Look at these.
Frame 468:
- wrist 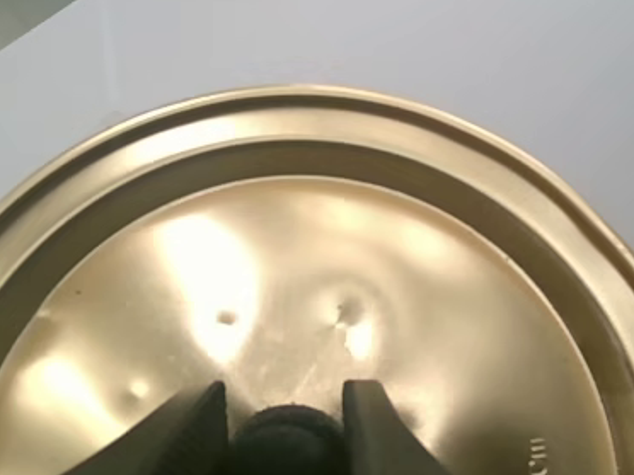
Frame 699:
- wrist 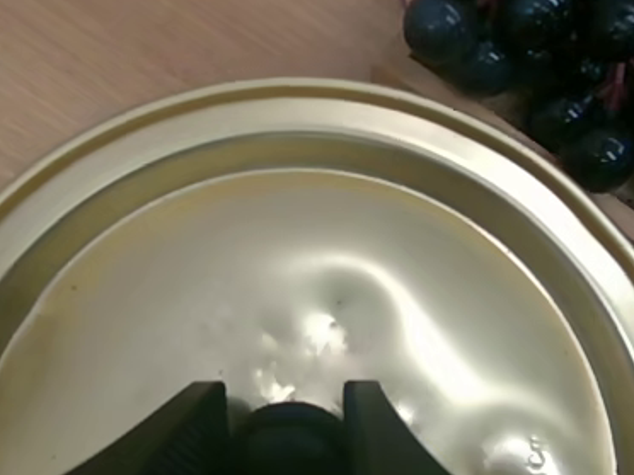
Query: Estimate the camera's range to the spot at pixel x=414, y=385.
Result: ~13.2 centimetres
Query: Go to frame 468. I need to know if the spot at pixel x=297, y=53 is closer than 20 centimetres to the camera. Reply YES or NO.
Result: NO
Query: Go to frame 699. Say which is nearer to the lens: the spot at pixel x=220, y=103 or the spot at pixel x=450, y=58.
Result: the spot at pixel x=220, y=103
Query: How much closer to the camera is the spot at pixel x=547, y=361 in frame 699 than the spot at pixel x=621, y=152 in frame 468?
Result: 27.8 centimetres
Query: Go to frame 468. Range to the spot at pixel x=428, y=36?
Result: ~41.1 centimetres
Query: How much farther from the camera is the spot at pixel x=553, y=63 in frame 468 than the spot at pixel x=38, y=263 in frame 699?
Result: 27.3 centimetres
